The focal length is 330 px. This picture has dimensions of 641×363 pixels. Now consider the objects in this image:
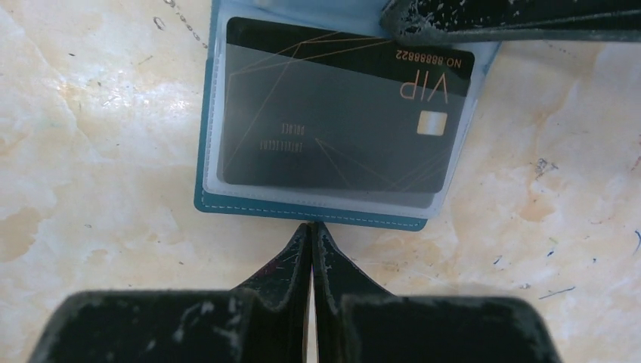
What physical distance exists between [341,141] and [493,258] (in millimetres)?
123

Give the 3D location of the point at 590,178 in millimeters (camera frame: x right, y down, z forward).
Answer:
(138, -3, 165)

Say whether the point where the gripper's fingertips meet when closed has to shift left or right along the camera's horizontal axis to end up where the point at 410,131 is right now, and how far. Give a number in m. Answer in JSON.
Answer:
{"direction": "right", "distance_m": 0.037}

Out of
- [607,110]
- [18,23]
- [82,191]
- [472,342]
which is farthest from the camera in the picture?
[607,110]

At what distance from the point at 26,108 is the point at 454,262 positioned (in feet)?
0.649

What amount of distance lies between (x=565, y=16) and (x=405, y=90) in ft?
0.155

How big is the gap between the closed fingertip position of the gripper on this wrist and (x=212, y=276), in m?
0.054

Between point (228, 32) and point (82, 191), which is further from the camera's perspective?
point (82, 191)

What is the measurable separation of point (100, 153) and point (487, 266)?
0.195m

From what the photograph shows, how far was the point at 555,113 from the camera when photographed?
0.144 metres

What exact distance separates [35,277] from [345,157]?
0.469 ft

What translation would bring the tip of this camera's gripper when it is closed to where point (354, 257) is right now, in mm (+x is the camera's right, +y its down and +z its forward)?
(21, 16, 15)

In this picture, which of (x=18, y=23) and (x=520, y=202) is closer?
(x=18, y=23)

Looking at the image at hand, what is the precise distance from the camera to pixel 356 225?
0.507 ft

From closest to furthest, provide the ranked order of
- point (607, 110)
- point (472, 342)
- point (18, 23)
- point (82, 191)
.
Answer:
point (472, 342), point (18, 23), point (82, 191), point (607, 110)

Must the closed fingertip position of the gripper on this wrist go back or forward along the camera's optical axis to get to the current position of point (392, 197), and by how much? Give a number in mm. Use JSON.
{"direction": "back", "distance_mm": 18}

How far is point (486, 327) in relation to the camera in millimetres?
31

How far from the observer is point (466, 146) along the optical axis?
14.4cm

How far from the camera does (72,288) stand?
145mm

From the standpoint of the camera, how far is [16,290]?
141 mm

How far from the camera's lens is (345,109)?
11.3cm

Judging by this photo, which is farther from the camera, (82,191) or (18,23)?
(82,191)

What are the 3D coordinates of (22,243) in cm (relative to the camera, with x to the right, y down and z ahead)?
(-12.1, 2.4, 13.1)

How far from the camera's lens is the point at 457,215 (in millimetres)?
162

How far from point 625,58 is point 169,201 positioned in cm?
20.0

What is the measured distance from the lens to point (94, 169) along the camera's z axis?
12.2 centimetres

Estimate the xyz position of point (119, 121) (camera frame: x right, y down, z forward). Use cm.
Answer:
(-7.2, -2.2, 11.6)
